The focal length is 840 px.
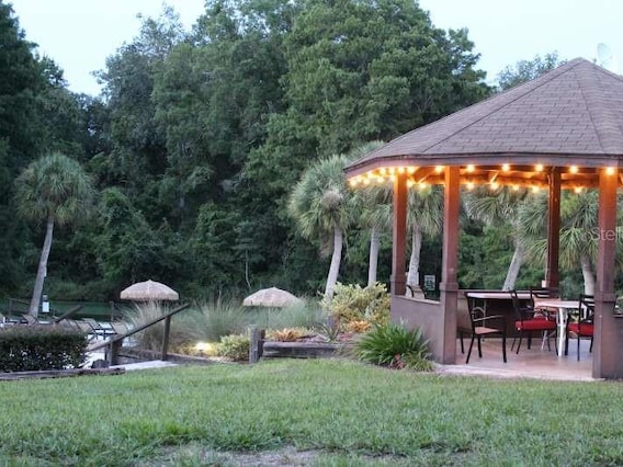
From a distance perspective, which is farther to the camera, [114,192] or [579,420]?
[114,192]

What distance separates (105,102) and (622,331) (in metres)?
38.1

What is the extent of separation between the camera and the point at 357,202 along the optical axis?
79.7 ft

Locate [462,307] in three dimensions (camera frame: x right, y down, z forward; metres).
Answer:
(2.08, 1.02, 11.61)

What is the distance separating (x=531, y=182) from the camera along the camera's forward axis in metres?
14.6

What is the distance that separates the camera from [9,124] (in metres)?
33.1

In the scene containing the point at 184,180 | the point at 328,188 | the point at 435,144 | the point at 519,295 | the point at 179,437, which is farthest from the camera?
the point at 184,180

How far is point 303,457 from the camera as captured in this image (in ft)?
17.7

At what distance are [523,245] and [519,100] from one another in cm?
1008

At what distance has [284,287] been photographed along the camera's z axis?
119 ft

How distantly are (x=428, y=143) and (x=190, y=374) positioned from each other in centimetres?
423

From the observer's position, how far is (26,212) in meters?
31.0

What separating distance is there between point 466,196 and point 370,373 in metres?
14.5

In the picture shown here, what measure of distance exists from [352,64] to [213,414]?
28.6 meters

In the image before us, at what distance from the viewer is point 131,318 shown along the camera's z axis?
669 inches

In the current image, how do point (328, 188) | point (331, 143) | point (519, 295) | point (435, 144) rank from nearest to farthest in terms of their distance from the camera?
point (435, 144)
point (519, 295)
point (328, 188)
point (331, 143)

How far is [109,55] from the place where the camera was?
44267mm

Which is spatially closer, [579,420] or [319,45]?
[579,420]

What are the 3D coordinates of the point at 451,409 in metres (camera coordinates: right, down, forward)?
(1.15, 1.45, 6.93)

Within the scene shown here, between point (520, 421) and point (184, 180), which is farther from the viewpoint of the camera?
point (184, 180)

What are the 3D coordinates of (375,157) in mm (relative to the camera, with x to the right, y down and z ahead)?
(860, -1022, 11287)

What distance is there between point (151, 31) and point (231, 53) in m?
9.83

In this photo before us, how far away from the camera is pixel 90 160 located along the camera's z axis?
42743mm
